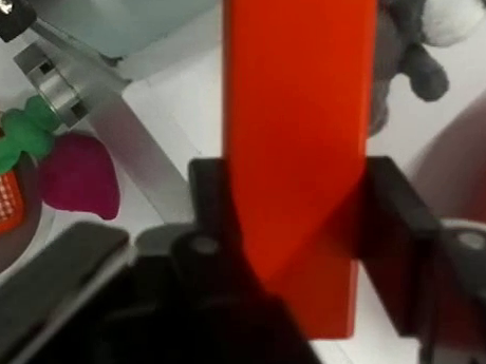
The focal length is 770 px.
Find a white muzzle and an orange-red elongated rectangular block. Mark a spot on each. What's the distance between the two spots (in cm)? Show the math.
White muzzle: pixel (453, 12), depth ≈ 20.4 cm
Orange-red elongated rectangular block: pixel (301, 36), depth ≈ 15.2 cm
Offset in the image plane ≈ 5.1 cm
Depth offset = 20.4 - 15.2 = 5.2 cm
Straight-line distance = √(offset in the image plane² + depth offset²) = √(5.1² + 5.2²) = 7.3 cm
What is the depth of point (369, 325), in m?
0.28
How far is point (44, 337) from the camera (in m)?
0.10
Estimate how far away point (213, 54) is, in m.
0.23
